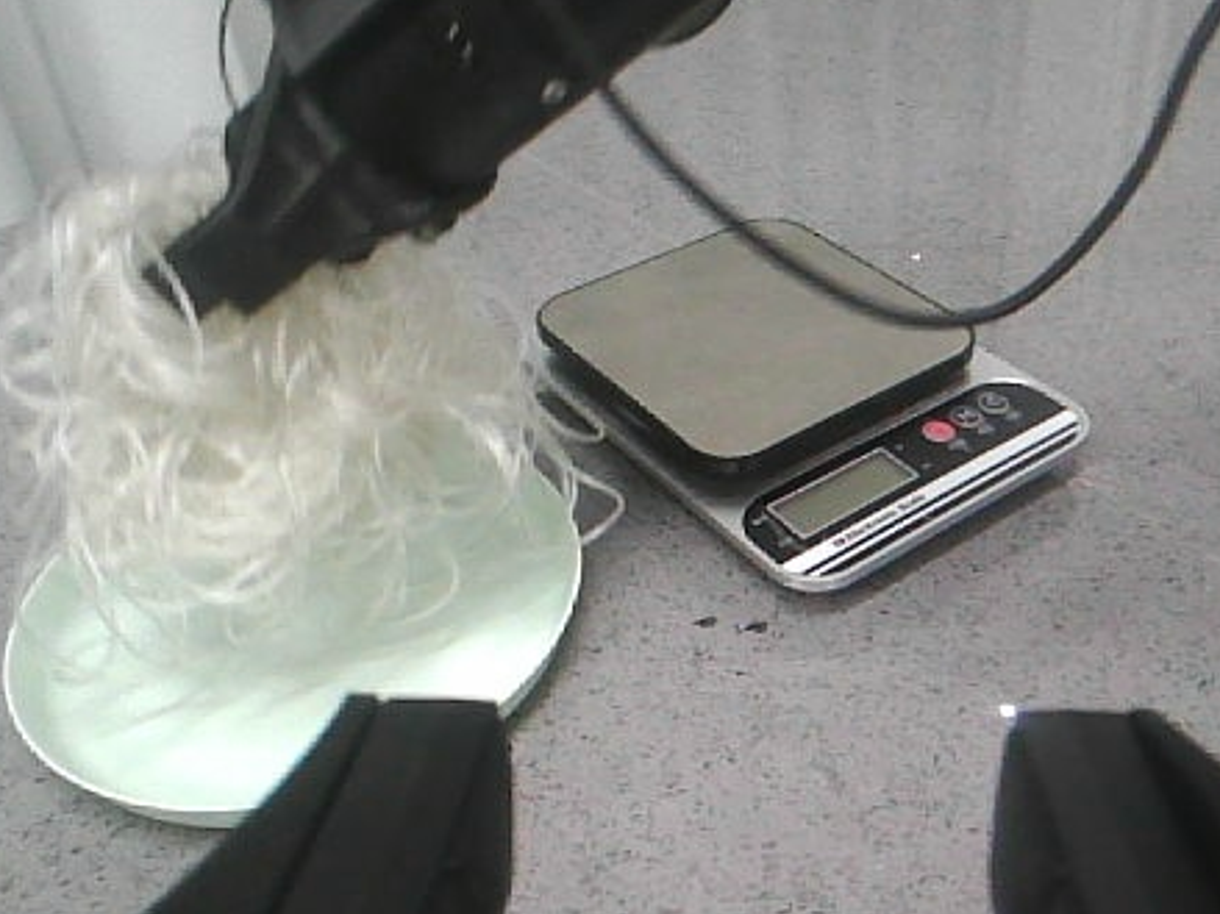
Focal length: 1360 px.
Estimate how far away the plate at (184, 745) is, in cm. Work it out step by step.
Actual span ≈ 16.7 cm
Edges: (12, 715), (568, 618)
Span in pixels = √((568 - 12)² + (715 - 618)²) = 564 px
Depth = focal length × actual span / span in pixels = 1360 × 16.7 / 564 = 40.3 cm
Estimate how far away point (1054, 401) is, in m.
0.523
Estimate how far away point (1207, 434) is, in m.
0.538
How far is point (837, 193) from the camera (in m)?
0.716
